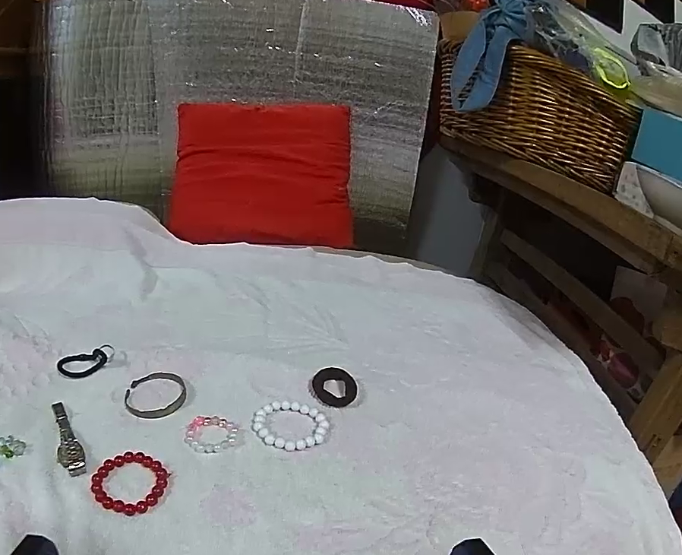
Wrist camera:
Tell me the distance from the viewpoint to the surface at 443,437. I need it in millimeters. about 434 millimeters
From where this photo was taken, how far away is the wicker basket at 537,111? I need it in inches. about 30 inches
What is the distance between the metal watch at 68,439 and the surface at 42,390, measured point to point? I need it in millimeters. about 91 millimeters
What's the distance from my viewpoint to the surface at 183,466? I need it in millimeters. about 338 millimeters
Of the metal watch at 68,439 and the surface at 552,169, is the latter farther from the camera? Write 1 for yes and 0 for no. 1
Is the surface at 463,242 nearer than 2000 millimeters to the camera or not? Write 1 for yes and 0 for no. 1
